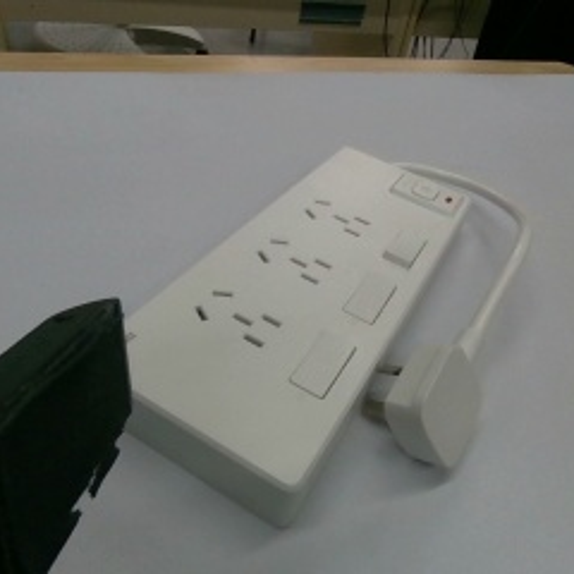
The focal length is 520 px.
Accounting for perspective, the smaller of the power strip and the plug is the plug.
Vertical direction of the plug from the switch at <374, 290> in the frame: down
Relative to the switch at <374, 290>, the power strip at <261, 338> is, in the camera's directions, 1.8 in left, 0.7 in down and 1.2 in back.
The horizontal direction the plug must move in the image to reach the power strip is left.
